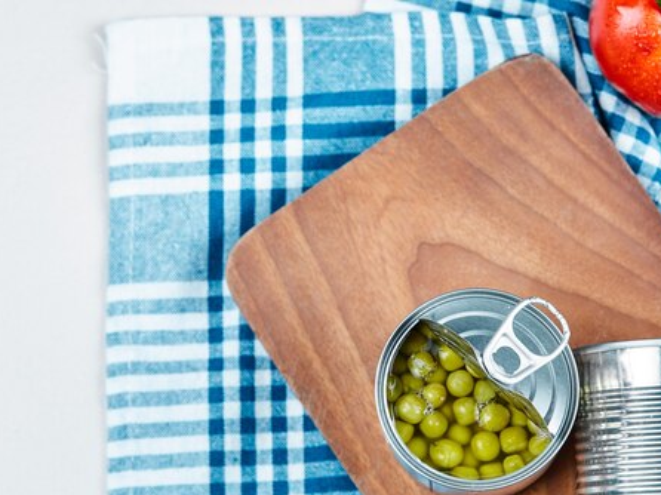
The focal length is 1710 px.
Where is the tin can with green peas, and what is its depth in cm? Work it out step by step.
Location: (477, 391)
Endpoints: (437, 492), (516, 297)
Span in the image = sqrt((516 - 437)**2 + (492 - 297)**2) = 210 px
True span ~ 8.1 cm
Distance from the camera = focal length * true span / span in the image = 1710 * 8.1 / 210 = 66.0 cm
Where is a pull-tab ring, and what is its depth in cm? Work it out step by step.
Location: (519, 347)
Endpoints: (492, 378), (556, 309)
Span in the image = sqrt((556 - 492)**2 + (378 - 309)**2) = 94 px
True span ~ 3.5 cm
Distance from the camera = focal length * true span / span in the image = 1710 * 3.5 / 94 = 63.7 cm
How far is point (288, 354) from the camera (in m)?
0.707
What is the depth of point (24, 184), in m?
0.780
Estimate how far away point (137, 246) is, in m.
0.748
